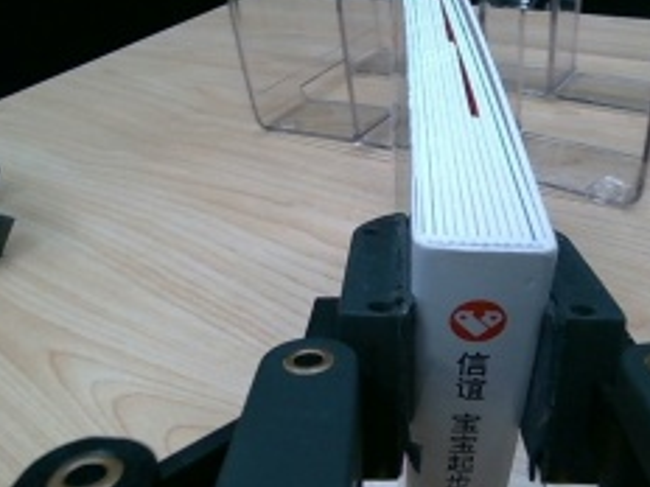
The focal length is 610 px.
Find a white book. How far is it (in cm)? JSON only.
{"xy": [483, 253], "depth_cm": 7.2}
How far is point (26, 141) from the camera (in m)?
0.423
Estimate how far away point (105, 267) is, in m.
0.294
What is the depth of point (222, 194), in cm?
33.6
